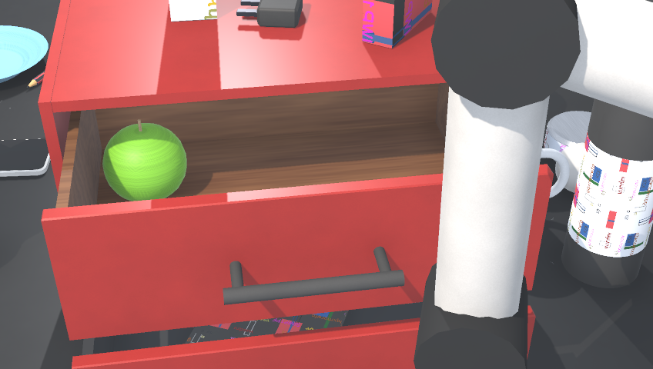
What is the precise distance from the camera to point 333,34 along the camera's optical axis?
73.7 cm

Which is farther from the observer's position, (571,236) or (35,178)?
(35,178)

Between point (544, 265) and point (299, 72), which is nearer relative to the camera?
point (299, 72)

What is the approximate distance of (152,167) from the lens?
69.9 centimetres

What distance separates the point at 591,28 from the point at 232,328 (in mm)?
482

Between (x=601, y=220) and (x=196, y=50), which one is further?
(x=601, y=220)

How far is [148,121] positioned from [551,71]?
49.0 cm

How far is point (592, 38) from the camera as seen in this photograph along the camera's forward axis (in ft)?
1.243

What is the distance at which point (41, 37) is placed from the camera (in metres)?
1.240

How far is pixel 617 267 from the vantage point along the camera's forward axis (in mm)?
832

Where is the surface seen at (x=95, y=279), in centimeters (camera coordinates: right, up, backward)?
(-15.5, -6.4, -58.1)

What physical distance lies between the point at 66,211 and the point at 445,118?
1.263 ft

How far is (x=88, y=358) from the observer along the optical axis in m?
0.612

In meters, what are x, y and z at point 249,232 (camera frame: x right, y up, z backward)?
(-0.052, -0.032, -0.578)

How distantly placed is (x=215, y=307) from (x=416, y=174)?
24.5cm

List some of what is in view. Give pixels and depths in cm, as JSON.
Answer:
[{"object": "charger", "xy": [273, 12], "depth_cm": 73.9}]

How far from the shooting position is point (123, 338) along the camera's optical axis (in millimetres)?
774

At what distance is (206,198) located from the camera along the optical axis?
565mm
